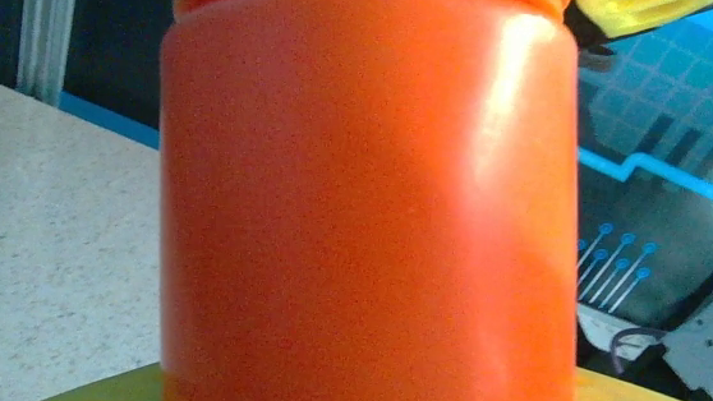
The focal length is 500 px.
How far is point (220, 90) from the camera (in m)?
0.05
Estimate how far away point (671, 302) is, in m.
0.75
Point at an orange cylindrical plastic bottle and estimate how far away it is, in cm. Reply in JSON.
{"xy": [371, 51], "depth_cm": 4.8}
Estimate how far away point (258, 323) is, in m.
0.05
